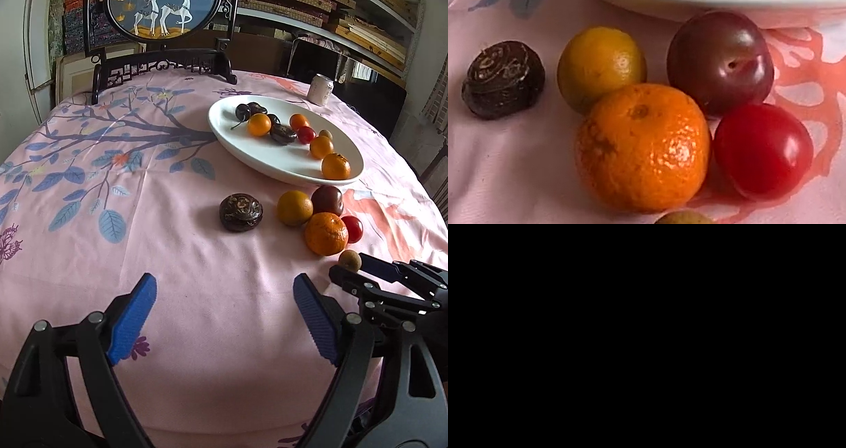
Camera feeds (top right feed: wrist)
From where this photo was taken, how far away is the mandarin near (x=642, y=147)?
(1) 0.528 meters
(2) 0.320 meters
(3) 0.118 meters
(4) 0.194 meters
(3)
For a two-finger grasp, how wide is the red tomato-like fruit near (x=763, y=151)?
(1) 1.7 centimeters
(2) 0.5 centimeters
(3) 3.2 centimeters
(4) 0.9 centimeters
(3)
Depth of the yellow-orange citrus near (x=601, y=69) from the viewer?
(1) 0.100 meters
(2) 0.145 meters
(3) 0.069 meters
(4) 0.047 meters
(2)
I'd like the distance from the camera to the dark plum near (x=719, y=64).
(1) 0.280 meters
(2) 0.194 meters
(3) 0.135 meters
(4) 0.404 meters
(3)
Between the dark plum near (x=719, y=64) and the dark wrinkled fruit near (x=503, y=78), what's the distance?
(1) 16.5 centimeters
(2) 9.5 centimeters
(2)
